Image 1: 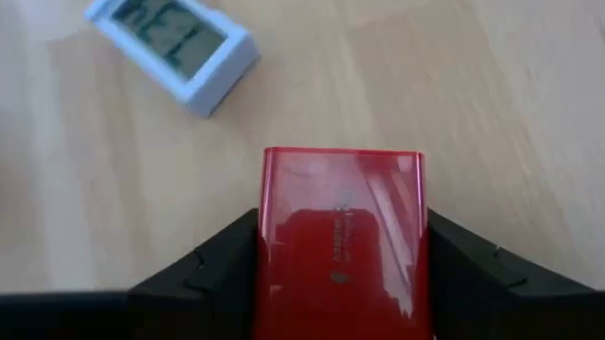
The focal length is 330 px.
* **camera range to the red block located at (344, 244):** 8.3 centimeters
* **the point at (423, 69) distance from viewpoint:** 12.2 centimeters
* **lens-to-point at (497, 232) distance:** 10.9 centimeters
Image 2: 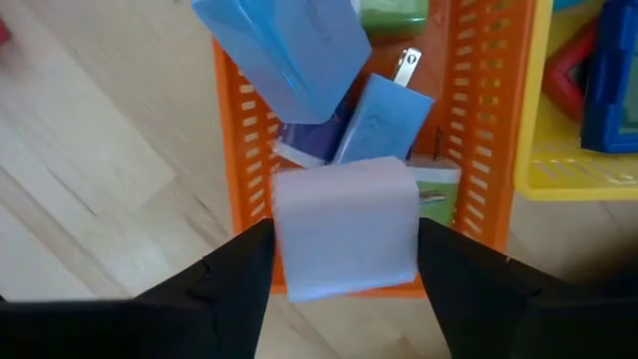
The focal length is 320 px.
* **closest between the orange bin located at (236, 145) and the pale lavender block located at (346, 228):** the pale lavender block
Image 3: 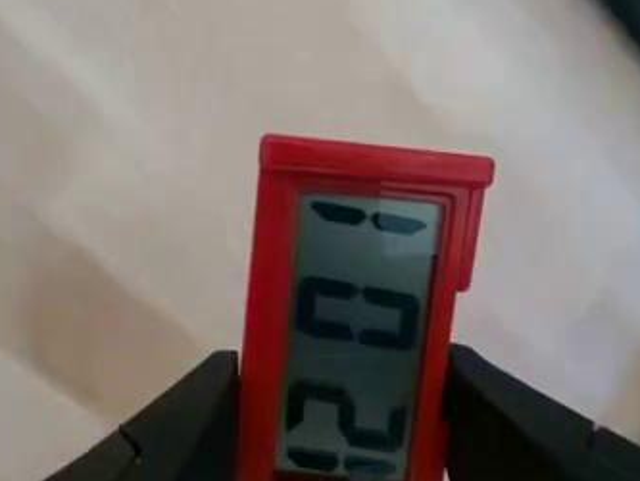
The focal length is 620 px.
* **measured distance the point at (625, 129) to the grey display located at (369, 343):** 27.4 centimeters
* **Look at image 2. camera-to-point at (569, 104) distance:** 14.9 centimeters
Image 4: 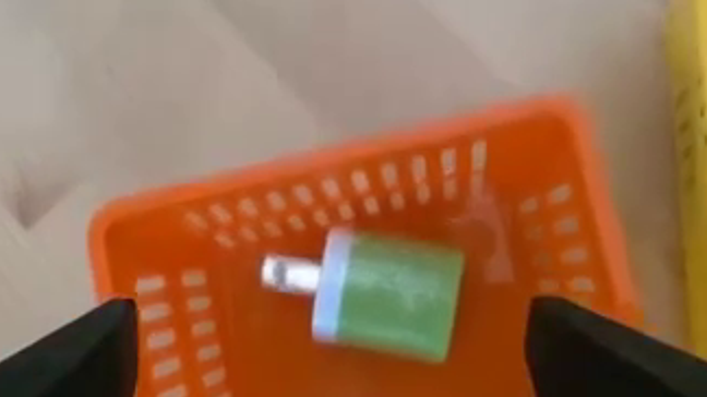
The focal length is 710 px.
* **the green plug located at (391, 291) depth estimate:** 17.6 centimeters
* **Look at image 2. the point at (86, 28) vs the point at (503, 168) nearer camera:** the point at (503, 168)
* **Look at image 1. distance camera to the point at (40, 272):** 13.4 centimeters
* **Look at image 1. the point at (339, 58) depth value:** 12.8 centimeters
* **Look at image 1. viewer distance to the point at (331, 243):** 8.3 centimeters
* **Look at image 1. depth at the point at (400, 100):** 12.2 centimeters
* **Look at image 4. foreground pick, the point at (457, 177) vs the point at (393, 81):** the point at (457, 177)
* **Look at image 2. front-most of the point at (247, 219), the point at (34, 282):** the point at (247, 219)
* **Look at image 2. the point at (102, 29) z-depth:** 17.9 centimeters
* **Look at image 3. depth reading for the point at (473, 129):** 29.1 centimeters
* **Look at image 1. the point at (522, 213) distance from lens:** 10.9 centimeters
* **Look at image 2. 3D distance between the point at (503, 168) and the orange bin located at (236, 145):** 10.4 centimeters
